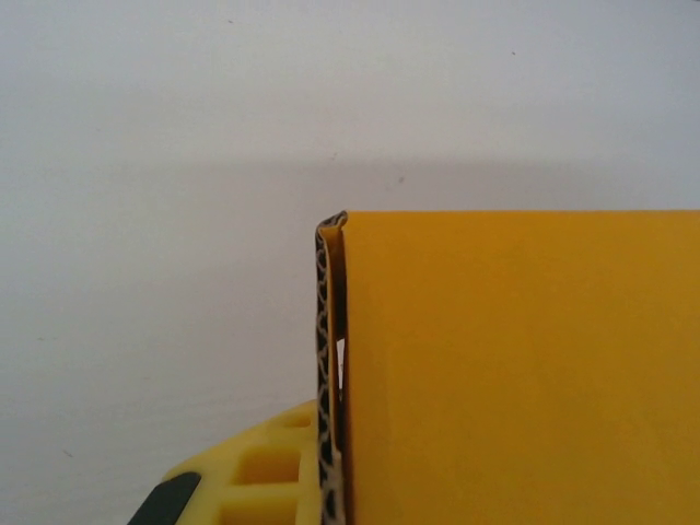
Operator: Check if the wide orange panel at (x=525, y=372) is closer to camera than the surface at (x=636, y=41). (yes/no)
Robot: Yes
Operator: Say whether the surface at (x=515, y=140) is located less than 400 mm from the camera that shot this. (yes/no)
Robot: Yes
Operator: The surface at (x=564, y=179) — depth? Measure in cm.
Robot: 26.5 cm
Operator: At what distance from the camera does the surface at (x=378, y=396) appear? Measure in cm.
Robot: 6.2 cm
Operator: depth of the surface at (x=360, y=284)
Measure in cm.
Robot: 7.3 cm
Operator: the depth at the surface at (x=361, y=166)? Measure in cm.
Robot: 22.9 cm
